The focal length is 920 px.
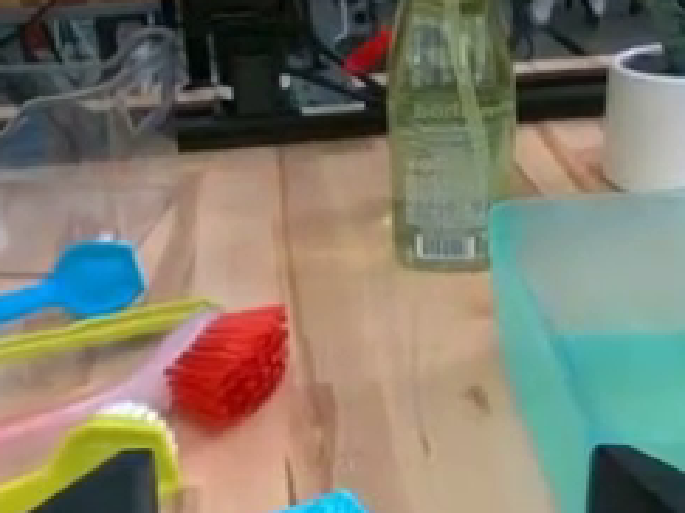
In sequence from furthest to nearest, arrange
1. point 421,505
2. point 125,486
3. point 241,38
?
point 241,38 > point 421,505 > point 125,486

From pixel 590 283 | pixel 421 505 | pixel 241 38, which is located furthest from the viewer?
pixel 241 38

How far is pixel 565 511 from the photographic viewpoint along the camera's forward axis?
1.036ft

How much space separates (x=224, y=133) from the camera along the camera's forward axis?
2.364 ft

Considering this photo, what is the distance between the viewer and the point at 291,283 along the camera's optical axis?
0.51m

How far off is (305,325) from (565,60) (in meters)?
0.49

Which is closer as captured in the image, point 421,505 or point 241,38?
point 421,505

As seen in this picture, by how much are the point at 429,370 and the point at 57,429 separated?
16.6 cm

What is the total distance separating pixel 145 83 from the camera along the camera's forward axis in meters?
0.58

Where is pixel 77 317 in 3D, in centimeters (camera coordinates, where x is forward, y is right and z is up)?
(47.3, -13.9, -3.2)

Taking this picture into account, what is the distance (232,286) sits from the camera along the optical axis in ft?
1.67

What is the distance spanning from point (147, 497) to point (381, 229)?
0.48 meters

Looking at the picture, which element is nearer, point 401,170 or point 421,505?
point 421,505

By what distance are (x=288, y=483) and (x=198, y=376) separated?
60 millimetres

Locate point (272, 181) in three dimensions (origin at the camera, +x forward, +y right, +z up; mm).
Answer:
(657, -51, 51)

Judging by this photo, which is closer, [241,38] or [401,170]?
[401,170]

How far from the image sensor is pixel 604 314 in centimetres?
43.0

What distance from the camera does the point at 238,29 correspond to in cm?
68.5

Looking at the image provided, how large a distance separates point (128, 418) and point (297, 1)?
43.5 centimetres

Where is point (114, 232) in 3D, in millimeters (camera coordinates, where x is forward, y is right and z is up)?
(541, -135, 13)

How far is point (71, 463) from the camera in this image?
1.068 ft

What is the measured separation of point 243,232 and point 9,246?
5.50 inches

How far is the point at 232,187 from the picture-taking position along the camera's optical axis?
2.129 ft
